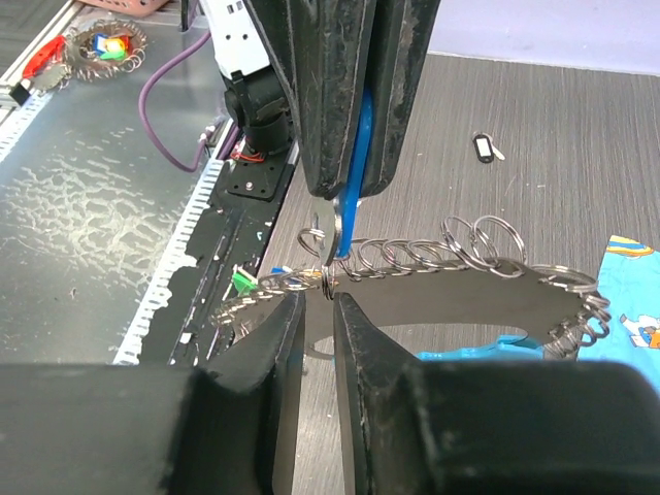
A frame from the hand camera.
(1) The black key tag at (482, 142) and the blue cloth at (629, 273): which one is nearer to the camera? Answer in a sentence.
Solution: That's the blue cloth.
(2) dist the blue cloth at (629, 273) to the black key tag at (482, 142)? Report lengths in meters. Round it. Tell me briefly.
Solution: Somewhere around 0.25 meters.
